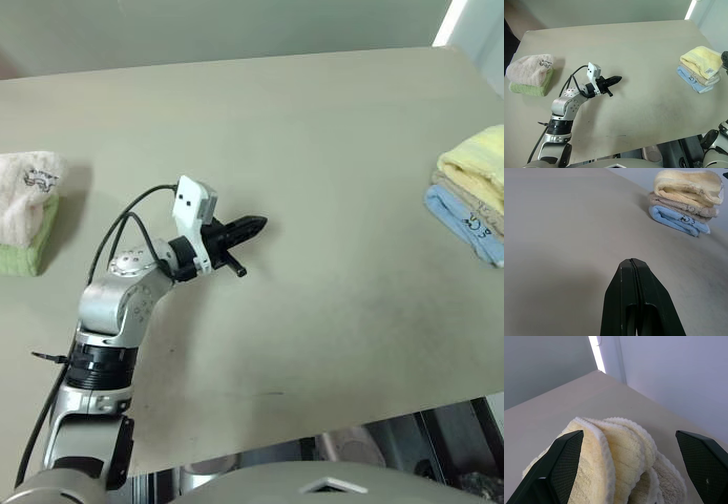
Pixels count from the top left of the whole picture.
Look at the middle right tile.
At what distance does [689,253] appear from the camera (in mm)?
295

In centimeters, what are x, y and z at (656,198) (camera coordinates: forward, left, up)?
(35.0, -10.1, 13.6)

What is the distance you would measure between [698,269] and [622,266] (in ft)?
0.762

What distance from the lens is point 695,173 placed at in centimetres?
32.1

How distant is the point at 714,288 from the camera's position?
0.229m

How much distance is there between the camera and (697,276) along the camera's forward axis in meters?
0.237

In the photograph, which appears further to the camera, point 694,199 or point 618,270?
point 694,199

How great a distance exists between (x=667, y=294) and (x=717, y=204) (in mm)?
343

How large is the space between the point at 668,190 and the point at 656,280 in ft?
1.102

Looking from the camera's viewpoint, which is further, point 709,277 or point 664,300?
point 709,277

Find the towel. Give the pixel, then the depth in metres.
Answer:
[686, 186], 0.312 metres

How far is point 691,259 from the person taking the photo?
277 millimetres

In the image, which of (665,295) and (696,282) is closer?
(665,295)

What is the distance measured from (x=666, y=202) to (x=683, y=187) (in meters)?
0.048

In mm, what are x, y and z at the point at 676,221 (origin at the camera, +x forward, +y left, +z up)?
(357, -157, 80)

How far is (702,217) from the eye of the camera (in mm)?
349

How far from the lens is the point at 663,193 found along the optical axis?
13.27 inches

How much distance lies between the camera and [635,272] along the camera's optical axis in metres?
0.073
